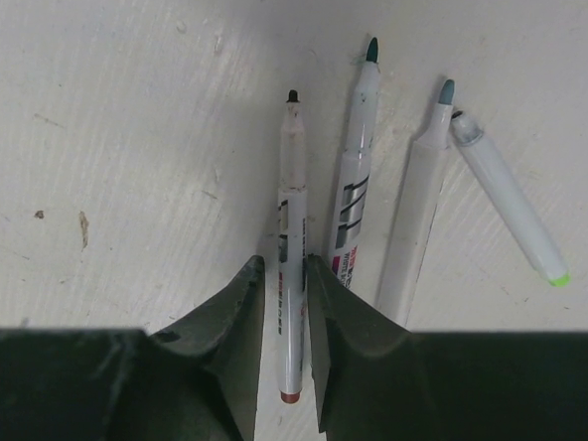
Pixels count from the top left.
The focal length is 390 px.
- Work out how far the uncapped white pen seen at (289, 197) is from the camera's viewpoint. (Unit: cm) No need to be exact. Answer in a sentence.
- From the lens, the uncapped white pen seen at (289, 197) is about 13 cm away.
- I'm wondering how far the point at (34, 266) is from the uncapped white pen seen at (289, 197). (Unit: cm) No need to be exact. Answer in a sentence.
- Taking depth into account, the uncapped white pen seen at (289, 197) and the point at (34, 266) are 11 cm apart.
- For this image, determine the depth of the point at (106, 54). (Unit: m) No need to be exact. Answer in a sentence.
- From the lens, the point at (106, 54) is about 0.12 m away.
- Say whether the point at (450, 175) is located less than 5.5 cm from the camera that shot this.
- No
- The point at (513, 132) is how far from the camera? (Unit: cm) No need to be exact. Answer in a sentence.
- The distance from the camera to the point at (513, 132) is 13 cm.
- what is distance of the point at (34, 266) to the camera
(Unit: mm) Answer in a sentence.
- The point at (34, 266) appears at a camera distance of 150 mm.
